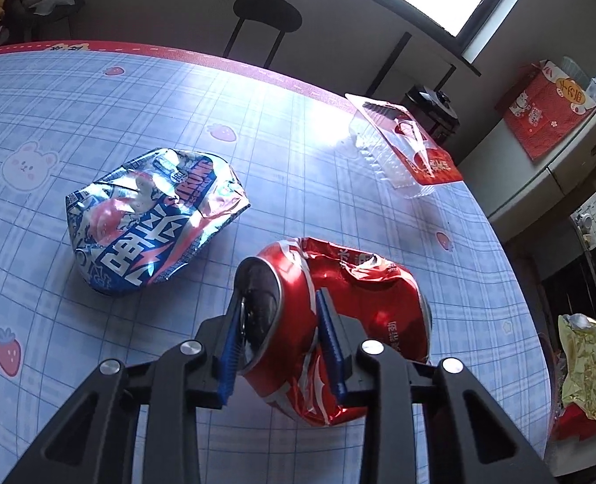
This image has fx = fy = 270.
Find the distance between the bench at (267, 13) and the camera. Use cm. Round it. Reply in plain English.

66 centimetres or so.

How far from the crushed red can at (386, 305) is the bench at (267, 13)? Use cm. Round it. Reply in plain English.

About 97 centimetres.

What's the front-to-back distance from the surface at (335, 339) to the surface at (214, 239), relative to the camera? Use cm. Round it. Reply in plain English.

I'd say 10 centimetres.

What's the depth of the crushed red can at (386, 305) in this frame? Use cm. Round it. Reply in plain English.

12 centimetres.

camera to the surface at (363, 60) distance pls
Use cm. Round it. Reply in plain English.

About 103 centimetres.

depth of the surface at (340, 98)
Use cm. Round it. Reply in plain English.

Depth: 38 centimetres.

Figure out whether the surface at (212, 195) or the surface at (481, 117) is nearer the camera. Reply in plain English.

The surface at (212, 195) is the nearer one.

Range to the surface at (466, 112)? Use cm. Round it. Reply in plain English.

129 centimetres, roughly.

